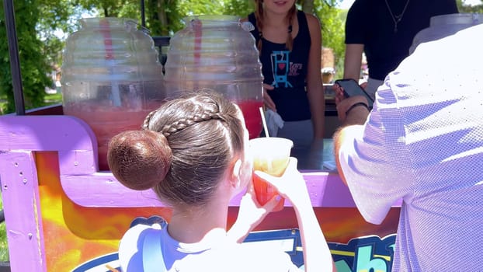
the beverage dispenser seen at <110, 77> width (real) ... 0.27 m
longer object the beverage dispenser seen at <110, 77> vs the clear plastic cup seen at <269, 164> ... the beverage dispenser
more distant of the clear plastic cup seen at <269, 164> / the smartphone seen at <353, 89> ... the smartphone
